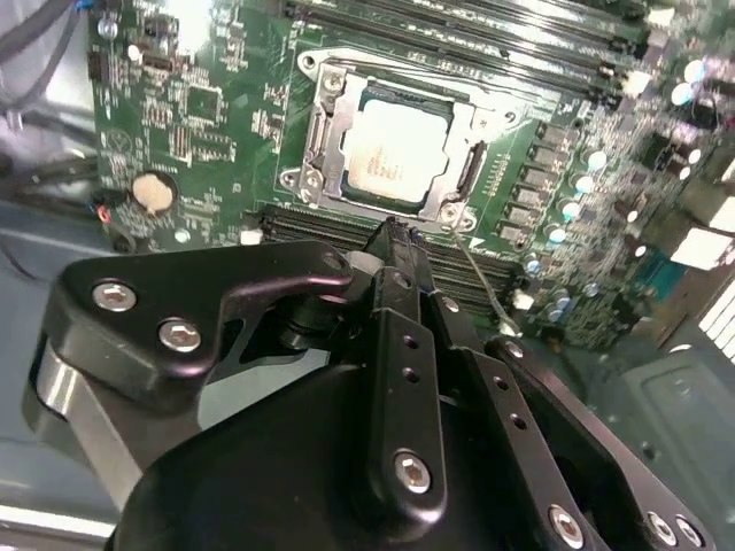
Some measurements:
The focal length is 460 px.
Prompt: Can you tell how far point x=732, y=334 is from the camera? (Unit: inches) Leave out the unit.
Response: 7.9

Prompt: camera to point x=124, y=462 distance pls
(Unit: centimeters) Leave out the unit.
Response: 6.2

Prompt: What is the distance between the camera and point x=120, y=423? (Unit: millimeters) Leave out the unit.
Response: 64

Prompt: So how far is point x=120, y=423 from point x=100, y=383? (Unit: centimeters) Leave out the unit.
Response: 0.7

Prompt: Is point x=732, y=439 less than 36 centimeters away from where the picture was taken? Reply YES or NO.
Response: YES.

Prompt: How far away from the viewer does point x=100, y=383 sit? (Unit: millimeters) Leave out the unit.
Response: 67

